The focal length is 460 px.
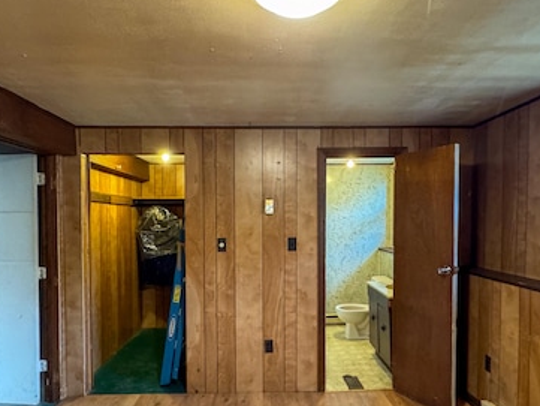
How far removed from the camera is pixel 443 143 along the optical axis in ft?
11.7

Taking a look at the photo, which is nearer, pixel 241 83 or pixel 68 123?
pixel 241 83

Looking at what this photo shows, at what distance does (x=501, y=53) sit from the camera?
1847 mm

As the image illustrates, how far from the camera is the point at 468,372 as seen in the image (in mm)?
3383

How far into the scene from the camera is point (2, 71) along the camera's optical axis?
217 cm

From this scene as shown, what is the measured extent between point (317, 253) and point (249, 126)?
1.15m

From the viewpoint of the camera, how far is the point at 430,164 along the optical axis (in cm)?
315

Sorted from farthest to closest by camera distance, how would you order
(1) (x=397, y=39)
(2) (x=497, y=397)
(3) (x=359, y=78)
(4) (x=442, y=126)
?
1. (4) (x=442, y=126)
2. (2) (x=497, y=397)
3. (3) (x=359, y=78)
4. (1) (x=397, y=39)

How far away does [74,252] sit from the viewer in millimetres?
3595

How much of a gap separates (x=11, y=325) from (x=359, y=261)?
3.68 metres

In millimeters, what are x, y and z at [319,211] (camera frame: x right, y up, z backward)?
(400, -59, -3634)

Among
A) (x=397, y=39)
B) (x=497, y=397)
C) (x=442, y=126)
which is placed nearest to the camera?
(x=397, y=39)

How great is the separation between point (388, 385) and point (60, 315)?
2.61 meters

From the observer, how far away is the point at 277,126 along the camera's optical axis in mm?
3550

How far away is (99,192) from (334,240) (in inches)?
111

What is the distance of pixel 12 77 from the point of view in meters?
2.28

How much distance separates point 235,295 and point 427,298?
1440 millimetres

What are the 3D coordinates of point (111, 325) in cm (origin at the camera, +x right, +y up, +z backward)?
(-147, -112, -447)

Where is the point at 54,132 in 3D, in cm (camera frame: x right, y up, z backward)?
(-150, 51, -323)

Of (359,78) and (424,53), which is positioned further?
(359,78)

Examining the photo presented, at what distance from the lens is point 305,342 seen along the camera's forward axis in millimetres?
3709

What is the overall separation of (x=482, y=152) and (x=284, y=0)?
2.70 metres

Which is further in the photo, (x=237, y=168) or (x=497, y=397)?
(x=237, y=168)
